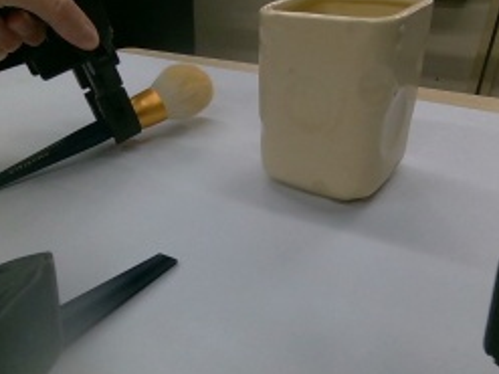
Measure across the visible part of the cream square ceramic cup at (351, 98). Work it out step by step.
Real size: about 9.3 cm
Edge pixels: (261, 98), (415, 98)
Size in the image = 415 - 261 = 154 px
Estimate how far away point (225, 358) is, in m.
0.190
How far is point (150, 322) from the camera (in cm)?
20.8
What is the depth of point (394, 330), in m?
0.196
